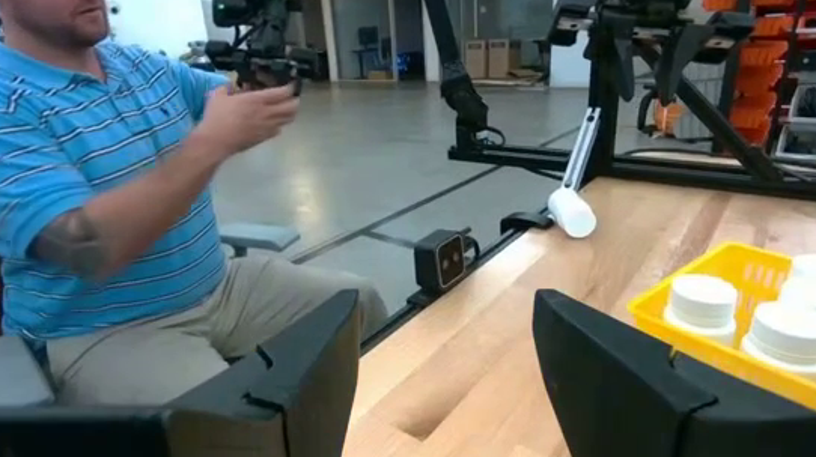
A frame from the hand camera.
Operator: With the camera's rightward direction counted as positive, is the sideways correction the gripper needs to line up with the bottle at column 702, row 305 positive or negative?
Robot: positive
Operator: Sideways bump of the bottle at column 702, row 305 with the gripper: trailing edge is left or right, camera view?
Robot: left
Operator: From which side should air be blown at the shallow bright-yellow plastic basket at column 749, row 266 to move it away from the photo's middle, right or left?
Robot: left
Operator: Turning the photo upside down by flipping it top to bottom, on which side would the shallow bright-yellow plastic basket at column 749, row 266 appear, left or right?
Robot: right
